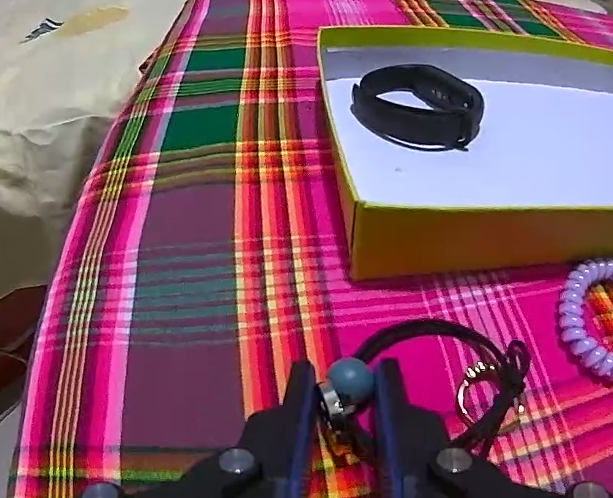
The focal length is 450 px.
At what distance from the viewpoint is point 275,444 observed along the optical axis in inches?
3.22

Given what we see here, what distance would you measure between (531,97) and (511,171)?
0.08 m

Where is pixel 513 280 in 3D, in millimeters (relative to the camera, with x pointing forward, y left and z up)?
(151, -75, -11)

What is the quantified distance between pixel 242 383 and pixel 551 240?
11.5 cm

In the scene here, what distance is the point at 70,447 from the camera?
0.11 m

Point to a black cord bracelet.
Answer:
(433, 337)

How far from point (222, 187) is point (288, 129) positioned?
50mm

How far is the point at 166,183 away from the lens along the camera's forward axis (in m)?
0.19

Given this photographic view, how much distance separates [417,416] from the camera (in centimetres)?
9.0

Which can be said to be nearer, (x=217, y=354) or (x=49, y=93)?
(x=217, y=354)

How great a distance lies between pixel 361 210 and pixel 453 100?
0.378 ft

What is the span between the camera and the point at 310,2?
34.0 cm

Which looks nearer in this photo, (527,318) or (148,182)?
(527,318)

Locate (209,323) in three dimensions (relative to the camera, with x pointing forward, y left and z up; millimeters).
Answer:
(142, 31, -24)

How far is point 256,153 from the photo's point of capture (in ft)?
0.65

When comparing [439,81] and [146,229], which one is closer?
[146,229]

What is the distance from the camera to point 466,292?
0.15 m

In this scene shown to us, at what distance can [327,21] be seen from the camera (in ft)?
1.02
